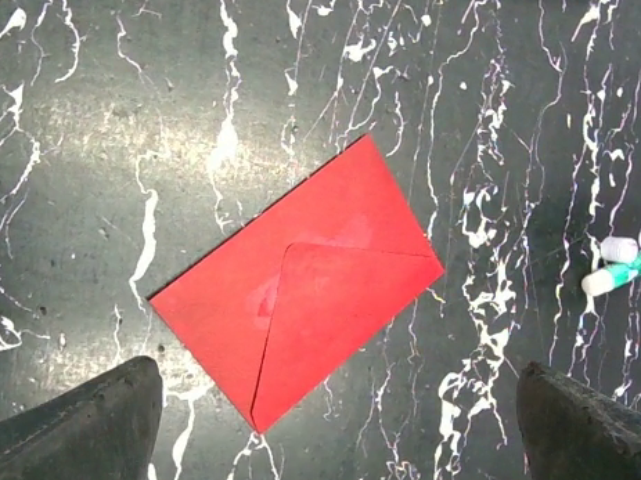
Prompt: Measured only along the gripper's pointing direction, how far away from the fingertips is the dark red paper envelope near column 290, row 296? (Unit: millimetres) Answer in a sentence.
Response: In the gripper's forward direction, the gap from the tips to the dark red paper envelope near column 290, row 296 measures 150 millimetres.

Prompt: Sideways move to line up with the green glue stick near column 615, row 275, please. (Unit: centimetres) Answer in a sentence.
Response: The lateral offset of the green glue stick near column 615, row 275 from the gripper fingertips is 21.7 centimetres right.

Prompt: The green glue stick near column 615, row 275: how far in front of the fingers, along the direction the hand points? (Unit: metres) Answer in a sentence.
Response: The remaining forward travel before the fingers are even with the green glue stick near column 615, row 275 is 0.237 metres.

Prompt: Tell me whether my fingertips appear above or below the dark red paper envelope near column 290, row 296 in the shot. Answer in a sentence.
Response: The fingertips appear below the dark red paper envelope near column 290, row 296 in the shot.

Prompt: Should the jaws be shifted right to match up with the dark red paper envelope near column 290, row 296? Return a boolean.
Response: False

